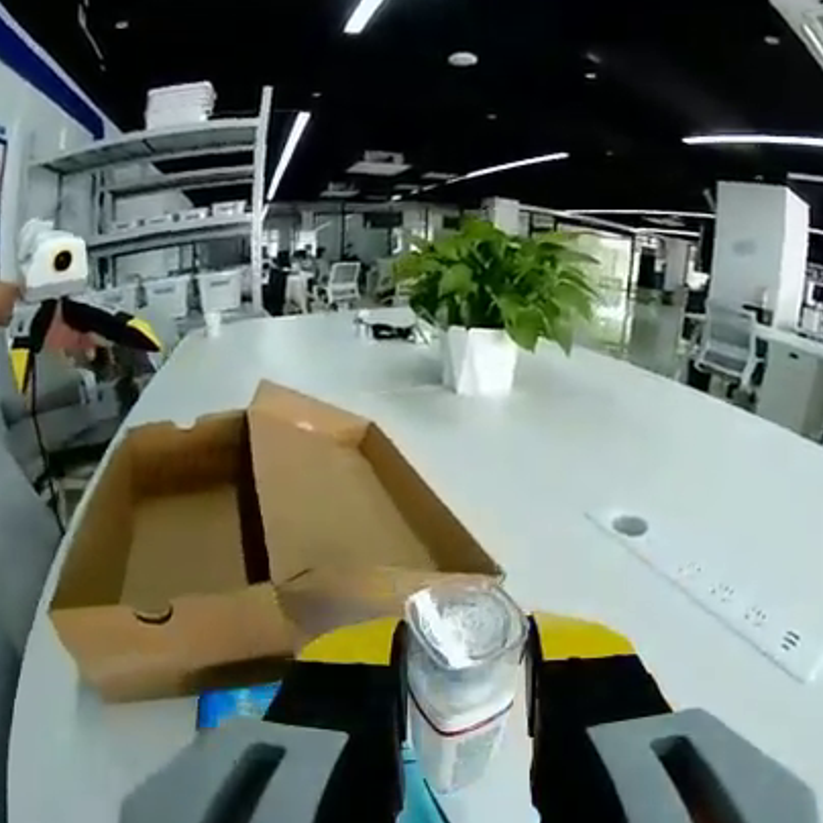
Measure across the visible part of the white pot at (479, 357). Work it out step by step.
True size: about 13.4 cm
Edges: (443, 360), (516, 360)
Size in pixels = 516 - 443 = 73 px
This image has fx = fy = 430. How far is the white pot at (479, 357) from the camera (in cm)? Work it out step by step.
Distance = focal length * true size / size in pixels = 430 * 13.4 / 73 = 78.9 cm
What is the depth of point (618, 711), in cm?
6.1
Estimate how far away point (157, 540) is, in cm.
34.0
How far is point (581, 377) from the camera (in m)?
0.94
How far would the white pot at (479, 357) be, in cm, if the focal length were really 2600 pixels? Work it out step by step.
Distance = focal length * true size / size in pixels = 2600 * 13.4 / 73 = 477.3 cm
